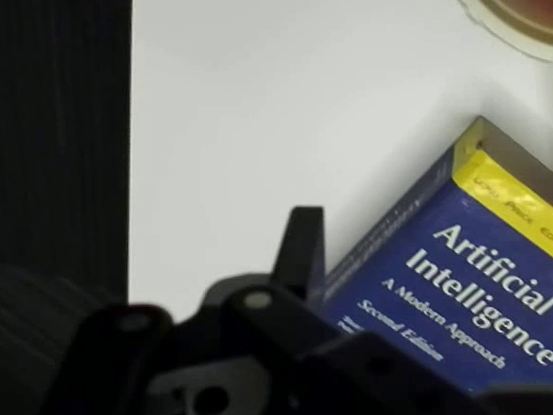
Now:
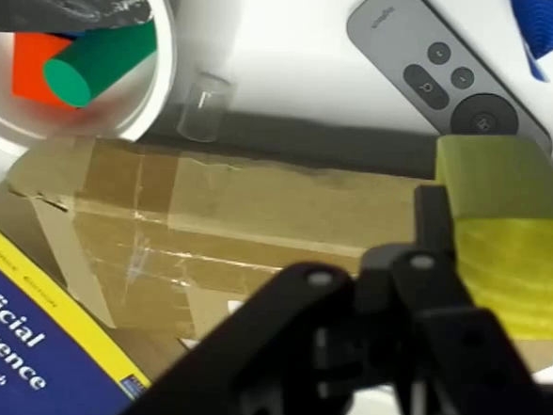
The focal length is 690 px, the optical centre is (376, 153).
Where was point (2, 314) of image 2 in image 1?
[507, 282]
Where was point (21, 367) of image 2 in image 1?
[526, 342]
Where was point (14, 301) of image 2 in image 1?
[524, 262]
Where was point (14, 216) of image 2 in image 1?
[515, 160]
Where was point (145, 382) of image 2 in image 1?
out of view
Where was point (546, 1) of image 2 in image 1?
out of view
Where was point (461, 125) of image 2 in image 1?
out of view
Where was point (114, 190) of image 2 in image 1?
out of view
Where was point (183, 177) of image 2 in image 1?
out of view
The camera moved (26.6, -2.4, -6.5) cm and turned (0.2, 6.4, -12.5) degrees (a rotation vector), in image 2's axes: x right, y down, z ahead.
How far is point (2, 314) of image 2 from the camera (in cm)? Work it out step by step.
Match in image 1: (507, 282)
Lens distortion: small
With the camera's turn undone = (507, 282) rotated by (-0.2, -6.4, 12.5) degrees = (398, 300)
Shift in x = 398 - 2 = 396 px
Pixels from centre = 398 - 376 = 22 px
Depth = (focal length · move right - pixels from centre · move ahead) / shift = (690 · 26.6 - 22 · (-6.5)) / 396 = (18354 - (-143)) / 396 = 18497 / 396 = 46.7 cm
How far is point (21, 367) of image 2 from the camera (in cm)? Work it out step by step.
Match in image 1: (526, 342)
Lens distortion: small
With the camera's turn undone = (526, 342) rotated by (-0.2, -6.4, 12.5) degrees = (404, 361)
Shift in x = 404 - 21 = 383 px
Pixels from centre = 404 - 376 = 28 px
Depth = (focal length · move right - pixels from centre · move ahead) / shift = (690 · 26.6 - 28 · (-6.5)) / 383 = (18354 - (-182)) / 383 = 18536 / 383 = 48.4 cm
